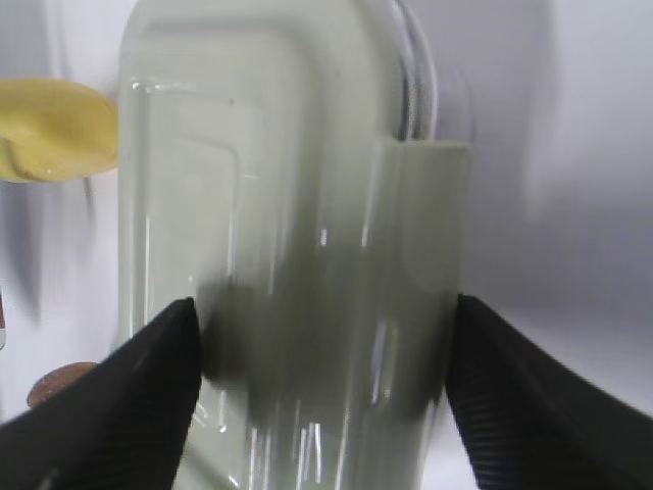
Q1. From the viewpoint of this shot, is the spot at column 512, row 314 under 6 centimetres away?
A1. No

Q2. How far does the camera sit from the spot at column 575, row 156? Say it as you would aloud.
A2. Twelve centimetres

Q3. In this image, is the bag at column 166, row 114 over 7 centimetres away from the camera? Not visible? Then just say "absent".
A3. absent

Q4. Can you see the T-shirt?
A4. No

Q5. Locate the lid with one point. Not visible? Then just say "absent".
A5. column 297, row 204

